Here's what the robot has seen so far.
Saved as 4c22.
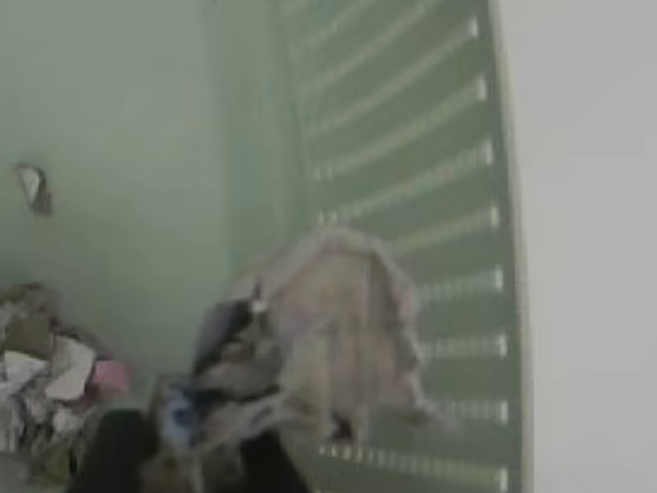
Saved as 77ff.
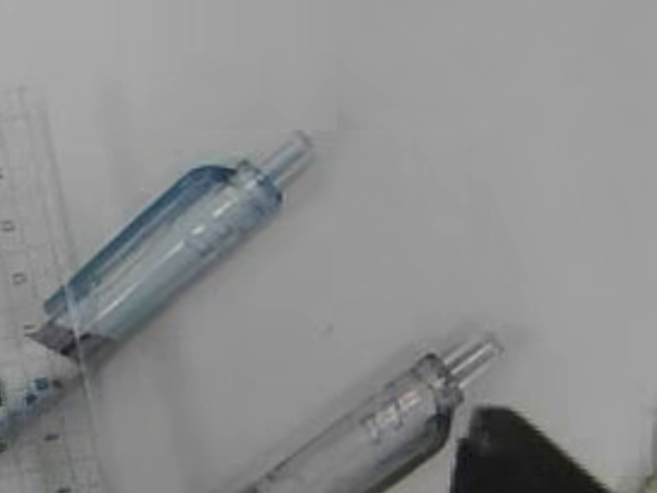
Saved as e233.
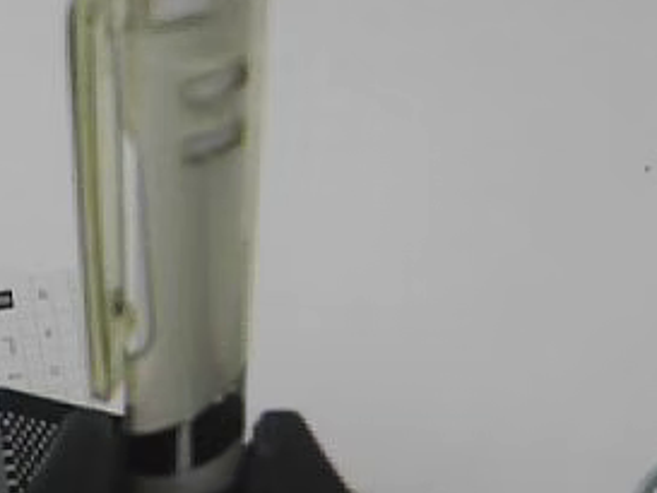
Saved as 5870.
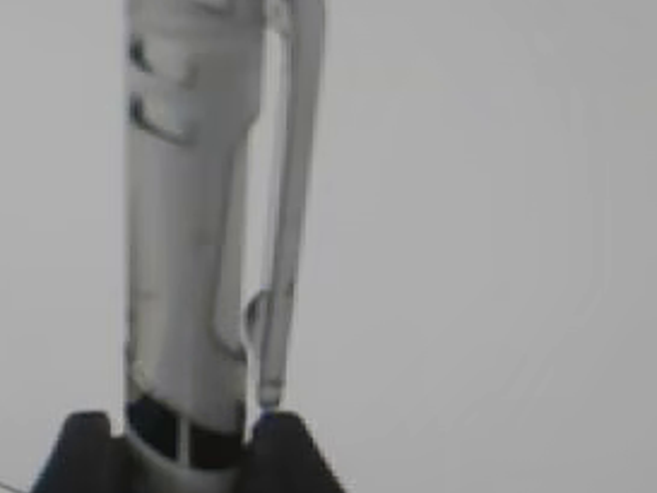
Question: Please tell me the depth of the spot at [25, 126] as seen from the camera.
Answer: 534 millimetres

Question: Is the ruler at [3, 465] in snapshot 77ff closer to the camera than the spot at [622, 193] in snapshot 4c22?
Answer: Yes

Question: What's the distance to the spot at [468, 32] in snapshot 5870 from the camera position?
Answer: 650 millimetres

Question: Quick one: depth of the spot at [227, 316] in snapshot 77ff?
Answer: 230 millimetres

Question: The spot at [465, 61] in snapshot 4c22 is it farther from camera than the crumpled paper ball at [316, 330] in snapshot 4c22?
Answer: Yes

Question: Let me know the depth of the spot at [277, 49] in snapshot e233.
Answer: 715 millimetres

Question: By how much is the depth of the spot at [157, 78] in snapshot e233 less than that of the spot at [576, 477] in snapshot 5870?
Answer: 296 millimetres

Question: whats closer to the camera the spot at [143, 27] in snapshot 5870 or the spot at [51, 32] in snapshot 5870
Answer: The spot at [143, 27] in snapshot 5870

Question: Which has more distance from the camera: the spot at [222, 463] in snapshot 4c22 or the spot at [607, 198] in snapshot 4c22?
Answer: The spot at [607, 198] in snapshot 4c22

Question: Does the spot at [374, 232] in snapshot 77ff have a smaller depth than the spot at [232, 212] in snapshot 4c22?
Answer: Yes

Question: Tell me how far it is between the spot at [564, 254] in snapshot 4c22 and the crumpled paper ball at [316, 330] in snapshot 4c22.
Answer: 196 millimetres

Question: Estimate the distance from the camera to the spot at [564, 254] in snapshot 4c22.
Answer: 302 millimetres

